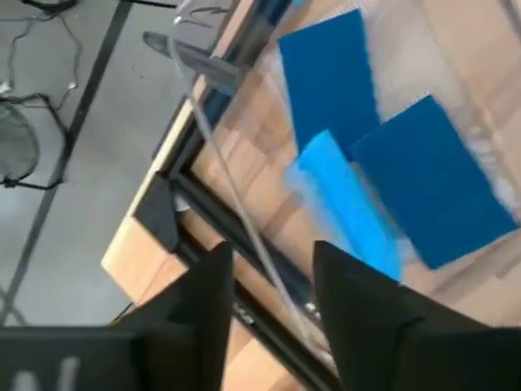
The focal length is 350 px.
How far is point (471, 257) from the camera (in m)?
0.25
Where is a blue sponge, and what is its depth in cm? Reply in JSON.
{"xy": [420, 167], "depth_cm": 22.9}
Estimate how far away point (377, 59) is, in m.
0.26
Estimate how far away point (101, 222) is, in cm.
166.4
